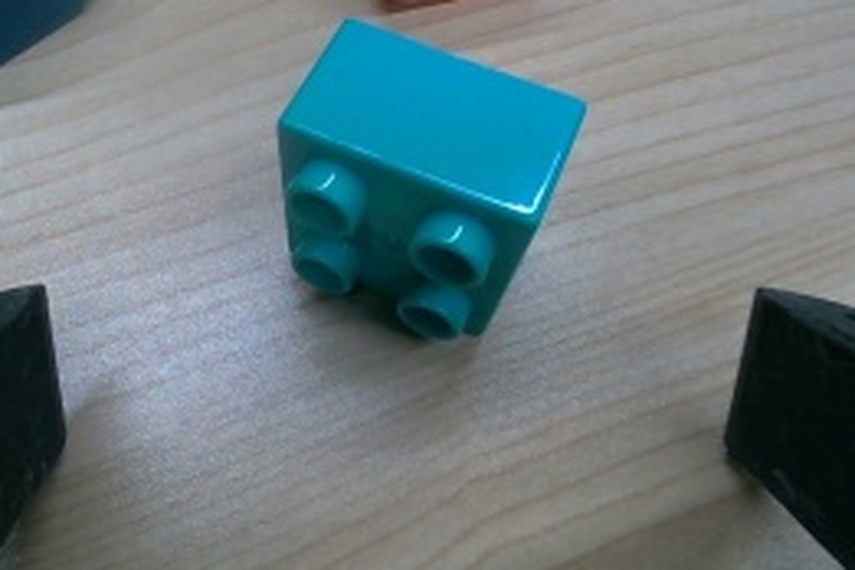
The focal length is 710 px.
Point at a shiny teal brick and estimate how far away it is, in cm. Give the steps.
Pixel: (427, 139)
Edges: (280, 129), (536, 231)
Size in pixels = sqrt((536 - 280)**2 + (231 - 129)**2) = 276 px
Actual size ~ 3.1 cm
Depth = focal length * actual size / size in pixels = 710 * 3.1 / 276 = 8.0 cm
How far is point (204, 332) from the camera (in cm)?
10.5
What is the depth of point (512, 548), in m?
0.091
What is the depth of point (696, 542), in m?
0.091
